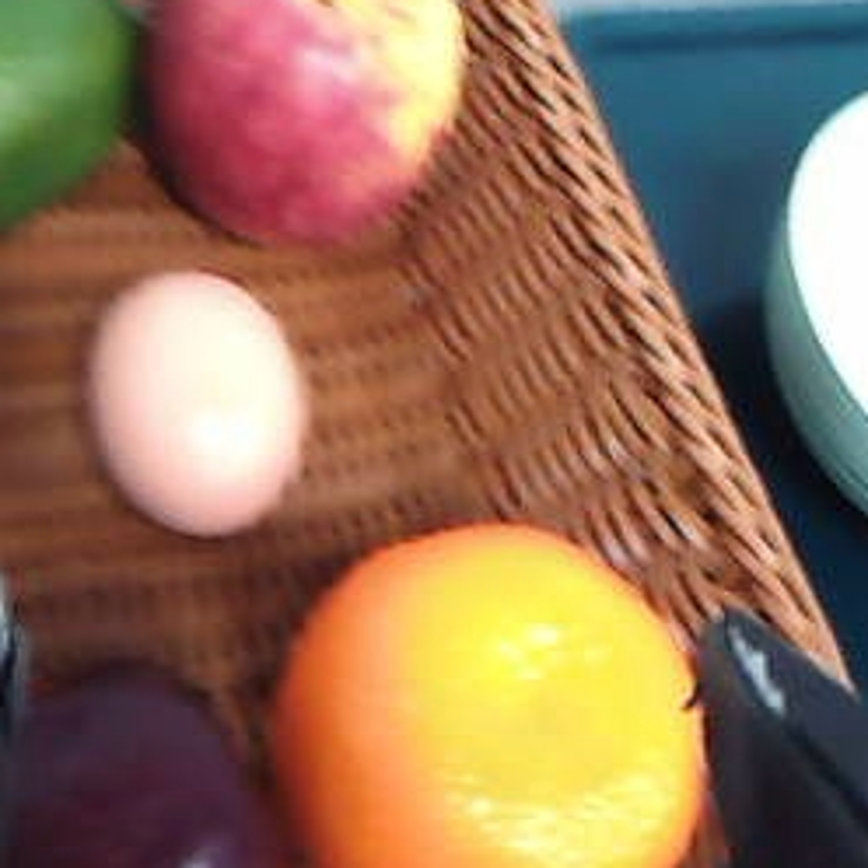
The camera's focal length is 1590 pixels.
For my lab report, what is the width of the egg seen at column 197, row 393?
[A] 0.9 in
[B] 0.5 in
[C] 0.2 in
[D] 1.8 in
D
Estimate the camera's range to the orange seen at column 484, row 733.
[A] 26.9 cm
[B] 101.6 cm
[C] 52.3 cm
A
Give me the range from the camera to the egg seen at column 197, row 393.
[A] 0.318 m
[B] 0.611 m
A
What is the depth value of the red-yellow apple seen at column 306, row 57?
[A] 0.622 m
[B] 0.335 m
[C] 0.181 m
B
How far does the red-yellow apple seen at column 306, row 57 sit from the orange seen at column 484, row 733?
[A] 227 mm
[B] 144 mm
B
